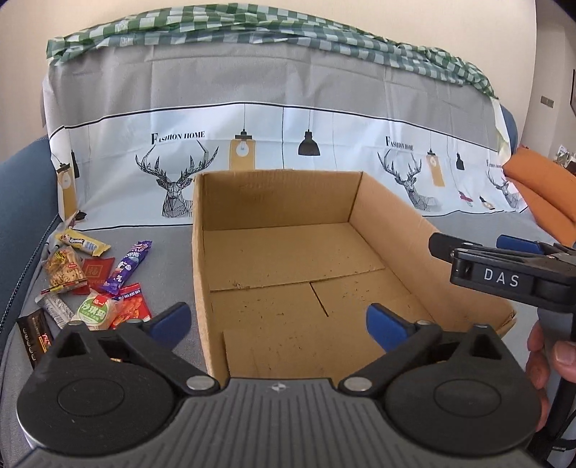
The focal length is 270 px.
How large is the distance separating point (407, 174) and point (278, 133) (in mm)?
398

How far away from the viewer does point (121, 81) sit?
1.454ft

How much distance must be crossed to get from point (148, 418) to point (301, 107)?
67.0 centimetres

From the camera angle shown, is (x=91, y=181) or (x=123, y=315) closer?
(x=123, y=315)

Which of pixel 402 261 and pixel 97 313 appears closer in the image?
pixel 97 313

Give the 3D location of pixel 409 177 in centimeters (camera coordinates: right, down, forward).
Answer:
(37.7, -18.5, 70.8)

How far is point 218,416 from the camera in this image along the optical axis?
1.86 inches

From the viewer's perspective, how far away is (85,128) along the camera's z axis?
0.45 meters

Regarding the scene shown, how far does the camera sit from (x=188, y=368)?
2.56 inches

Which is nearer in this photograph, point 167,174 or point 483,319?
point 483,319

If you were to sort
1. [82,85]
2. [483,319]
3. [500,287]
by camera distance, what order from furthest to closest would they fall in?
1. [82,85]
2. [483,319]
3. [500,287]

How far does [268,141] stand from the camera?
0.60m

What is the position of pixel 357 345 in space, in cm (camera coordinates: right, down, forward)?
(8.7, 11.8, 28.0)

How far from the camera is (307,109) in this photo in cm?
60.5

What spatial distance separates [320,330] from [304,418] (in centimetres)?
25.8

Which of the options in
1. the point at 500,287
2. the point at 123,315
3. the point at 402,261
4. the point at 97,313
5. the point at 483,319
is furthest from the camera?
the point at 402,261

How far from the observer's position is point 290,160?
0.63 meters

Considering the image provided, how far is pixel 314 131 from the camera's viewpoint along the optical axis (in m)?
0.63

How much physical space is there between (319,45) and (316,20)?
192 millimetres

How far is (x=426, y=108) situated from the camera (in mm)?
707

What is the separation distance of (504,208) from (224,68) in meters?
1.06

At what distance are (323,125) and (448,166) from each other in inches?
19.44

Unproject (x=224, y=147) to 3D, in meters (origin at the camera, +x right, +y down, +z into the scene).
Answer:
(-0.125, -0.209, 0.565)
